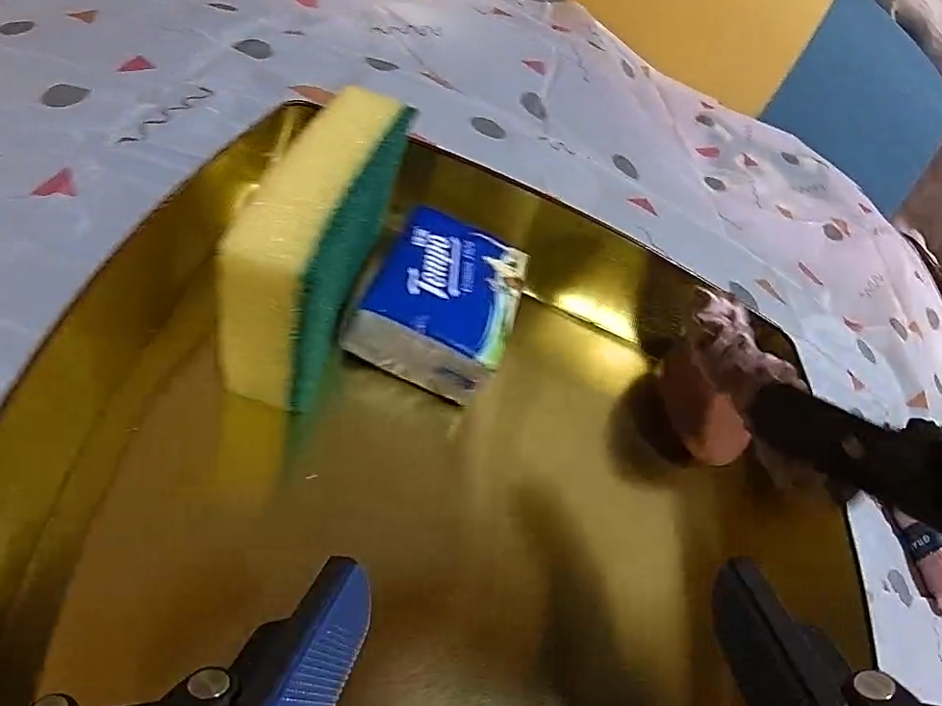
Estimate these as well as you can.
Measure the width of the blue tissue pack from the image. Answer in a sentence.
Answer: The span of the blue tissue pack from edge to edge is 52 mm.
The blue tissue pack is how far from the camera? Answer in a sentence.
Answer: As far as I can tell, the blue tissue pack is 196 mm from the camera.
